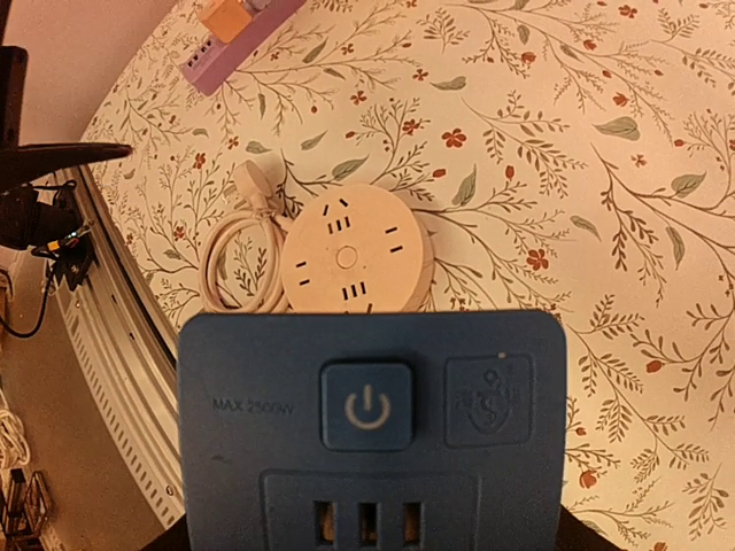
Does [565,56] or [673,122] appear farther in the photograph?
[565,56]

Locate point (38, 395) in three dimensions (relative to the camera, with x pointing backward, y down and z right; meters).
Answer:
(-0.446, 0.193, -0.524)

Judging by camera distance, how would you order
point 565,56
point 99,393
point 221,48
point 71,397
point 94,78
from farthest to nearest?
point 94,78
point 71,397
point 99,393
point 221,48
point 565,56

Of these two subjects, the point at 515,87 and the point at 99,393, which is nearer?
the point at 515,87

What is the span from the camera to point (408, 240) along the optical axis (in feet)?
0.77

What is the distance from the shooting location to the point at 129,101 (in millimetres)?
466

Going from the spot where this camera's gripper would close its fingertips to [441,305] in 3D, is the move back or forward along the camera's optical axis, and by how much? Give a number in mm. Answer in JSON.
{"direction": "forward", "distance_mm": 157}

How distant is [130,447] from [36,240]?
30.2cm

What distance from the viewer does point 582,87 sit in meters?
0.23

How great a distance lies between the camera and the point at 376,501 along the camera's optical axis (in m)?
0.05

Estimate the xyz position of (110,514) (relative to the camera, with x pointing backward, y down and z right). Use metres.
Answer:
(-0.342, 0.294, -0.315)

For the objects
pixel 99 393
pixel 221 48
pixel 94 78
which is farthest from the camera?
pixel 94 78

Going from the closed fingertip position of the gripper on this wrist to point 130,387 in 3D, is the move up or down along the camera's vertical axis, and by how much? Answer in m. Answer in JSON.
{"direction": "down", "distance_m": 0.069}

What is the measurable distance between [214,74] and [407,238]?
11.81 inches

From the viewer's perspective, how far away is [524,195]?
0.791 ft

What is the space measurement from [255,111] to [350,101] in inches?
4.11

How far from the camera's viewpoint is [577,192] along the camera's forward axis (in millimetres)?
228

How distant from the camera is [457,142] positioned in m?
0.27

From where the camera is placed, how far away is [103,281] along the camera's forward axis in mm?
403

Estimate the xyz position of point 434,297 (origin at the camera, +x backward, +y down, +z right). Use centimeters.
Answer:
(-25.3, 1.6, 4.2)

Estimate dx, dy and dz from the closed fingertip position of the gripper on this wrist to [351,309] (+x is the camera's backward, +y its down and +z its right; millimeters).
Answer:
(-149, -31, -12)

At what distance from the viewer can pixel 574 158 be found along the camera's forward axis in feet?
0.76

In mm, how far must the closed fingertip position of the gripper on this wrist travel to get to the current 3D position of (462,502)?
51

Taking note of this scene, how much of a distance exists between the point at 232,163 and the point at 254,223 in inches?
3.05

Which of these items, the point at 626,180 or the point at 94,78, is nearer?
the point at 626,180

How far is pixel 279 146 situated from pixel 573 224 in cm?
24.5

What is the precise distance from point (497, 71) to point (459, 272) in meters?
0.16
